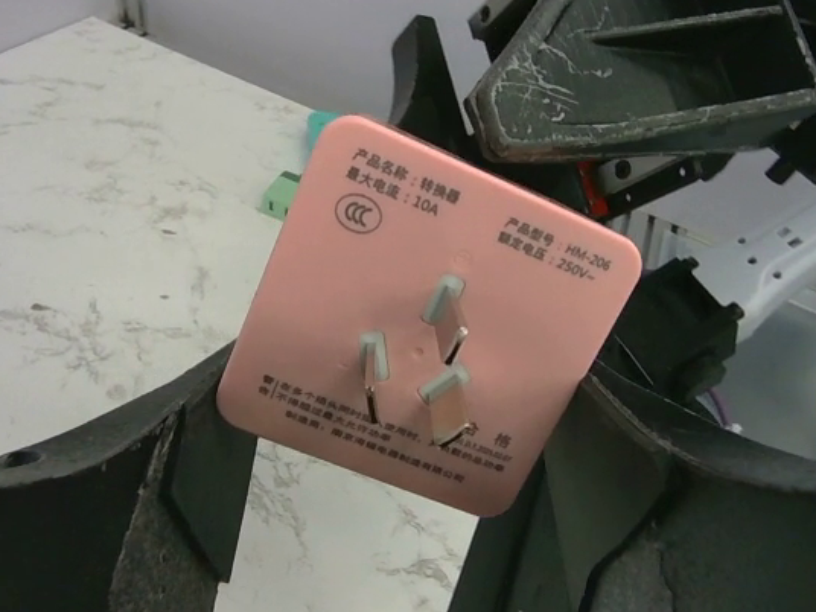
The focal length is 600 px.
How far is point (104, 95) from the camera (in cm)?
68.8
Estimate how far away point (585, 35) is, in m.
0.118
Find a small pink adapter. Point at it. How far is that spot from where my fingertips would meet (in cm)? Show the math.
Where the fingertips would meet: at (399, 348), depth ≈ 14.9 cm
Small pink adapter: at (436, 308), depth ≈ 10.2 cm
Forward = object depth - fingertip depth = 10.2 - 14.9 = -4.7 cm
Right of the fingertips ≈ 0.7 cm
Down from the fingertips ≈ -1.3 cm
Straight-line distance = √(forward² + right² + down²) = √((-4.7)² + 0.7² + (-1.3)²) = 4.9 cm
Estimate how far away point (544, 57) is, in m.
0.110
